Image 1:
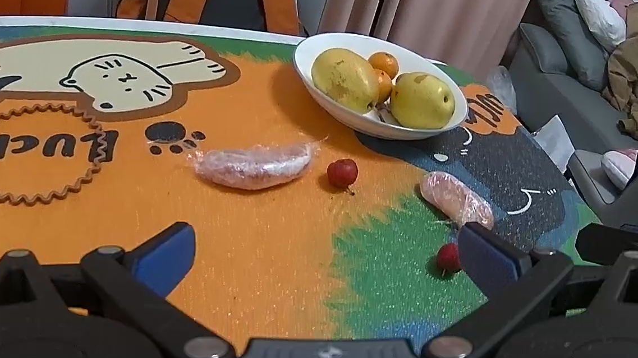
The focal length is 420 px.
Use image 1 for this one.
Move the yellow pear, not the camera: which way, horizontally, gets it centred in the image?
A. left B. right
A
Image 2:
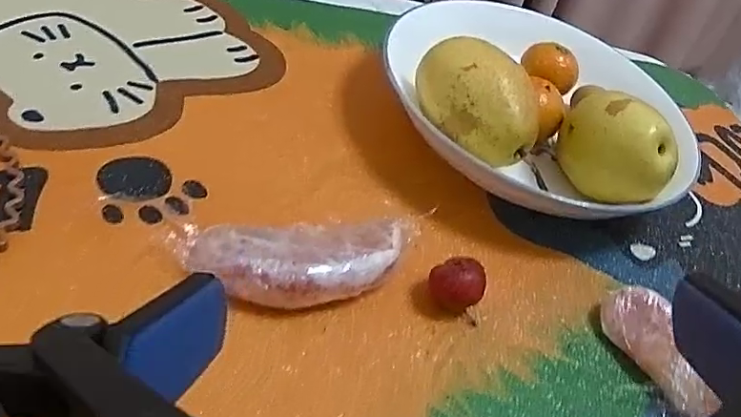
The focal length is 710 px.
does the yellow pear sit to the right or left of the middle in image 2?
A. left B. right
B
